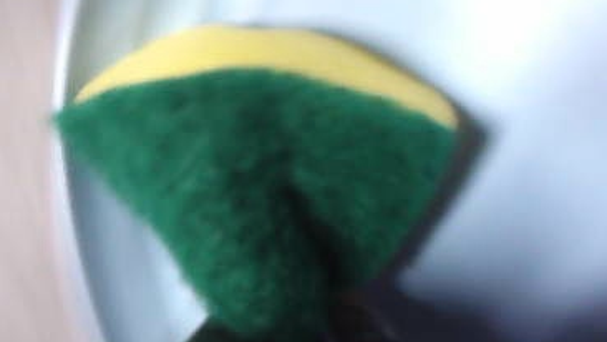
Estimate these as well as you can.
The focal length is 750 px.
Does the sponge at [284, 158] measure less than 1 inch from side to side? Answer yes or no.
No
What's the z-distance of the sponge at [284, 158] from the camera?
Depth: 4.5 inches.
